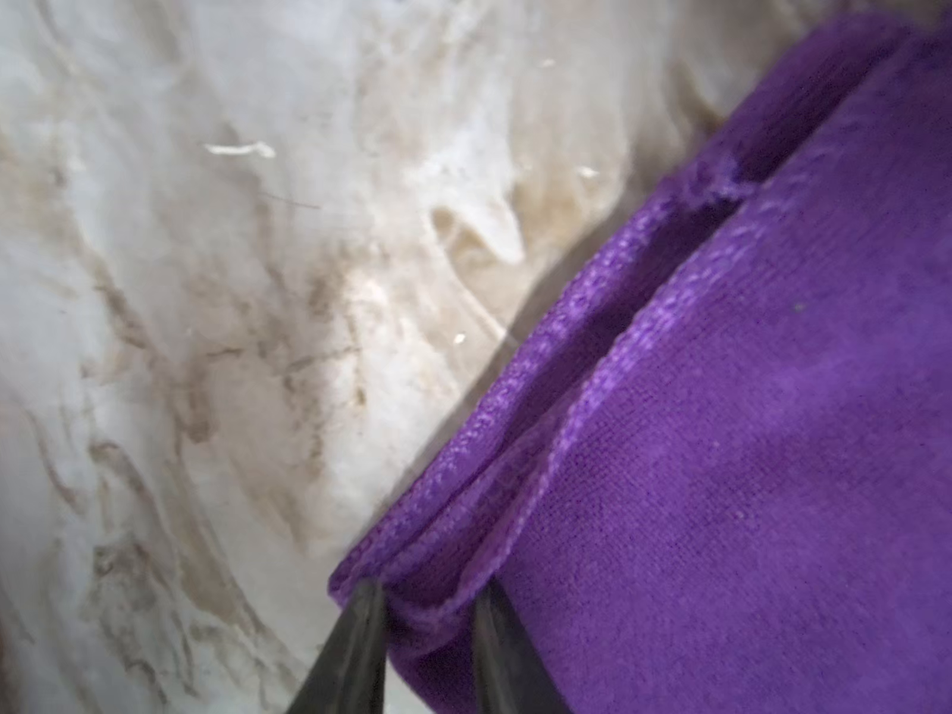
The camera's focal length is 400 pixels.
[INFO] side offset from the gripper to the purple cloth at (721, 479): right by 5.5cm
